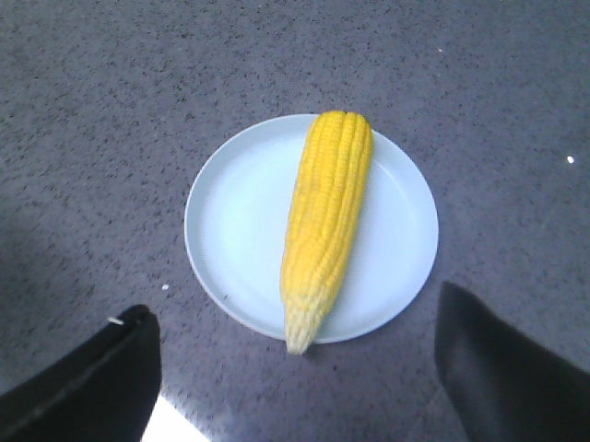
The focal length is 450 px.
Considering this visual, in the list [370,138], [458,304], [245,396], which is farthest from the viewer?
[370,138]

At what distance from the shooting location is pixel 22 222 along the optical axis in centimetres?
34.7

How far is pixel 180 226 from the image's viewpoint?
349 millimetres

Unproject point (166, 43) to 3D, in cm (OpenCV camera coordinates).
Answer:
(-11.7, -15.5, 42.5)

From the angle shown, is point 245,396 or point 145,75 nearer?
point 245,396

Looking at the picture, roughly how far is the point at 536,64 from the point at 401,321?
0.28 metres

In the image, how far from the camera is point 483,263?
1.120 ft

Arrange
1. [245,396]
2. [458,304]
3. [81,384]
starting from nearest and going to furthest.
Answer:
[81,384], [458,304], [245,396]

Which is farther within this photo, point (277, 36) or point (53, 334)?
point (277, 36)

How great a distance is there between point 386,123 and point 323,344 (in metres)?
0.20

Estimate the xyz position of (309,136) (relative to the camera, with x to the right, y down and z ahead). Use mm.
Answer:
(13, -54, 335)

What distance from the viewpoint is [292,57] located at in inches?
16.62

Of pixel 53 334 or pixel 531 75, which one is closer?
pixel 53 334

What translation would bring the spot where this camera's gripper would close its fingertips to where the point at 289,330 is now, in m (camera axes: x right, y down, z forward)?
(-0.005, 0.043, 0.167)

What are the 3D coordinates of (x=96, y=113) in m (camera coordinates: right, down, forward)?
(-0.167, -0.083, 0.391)

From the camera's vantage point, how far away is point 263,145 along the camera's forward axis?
36.9 cm

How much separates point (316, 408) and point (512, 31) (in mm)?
387

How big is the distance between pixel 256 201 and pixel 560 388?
293mm

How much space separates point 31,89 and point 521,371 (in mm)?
437

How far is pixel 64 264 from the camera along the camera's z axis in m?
0.33

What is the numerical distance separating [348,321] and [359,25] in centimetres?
28.8

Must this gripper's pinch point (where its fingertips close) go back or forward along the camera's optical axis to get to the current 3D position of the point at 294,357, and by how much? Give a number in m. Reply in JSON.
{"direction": "forward", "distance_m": 0.193}

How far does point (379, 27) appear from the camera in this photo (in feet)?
1.44

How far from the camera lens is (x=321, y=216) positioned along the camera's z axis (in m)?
0.30

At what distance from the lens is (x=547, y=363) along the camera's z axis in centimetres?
8.1

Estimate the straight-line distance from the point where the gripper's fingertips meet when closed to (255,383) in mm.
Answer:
206

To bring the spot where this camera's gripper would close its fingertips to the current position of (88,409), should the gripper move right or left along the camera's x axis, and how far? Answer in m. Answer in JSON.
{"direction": "left", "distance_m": 0.039}
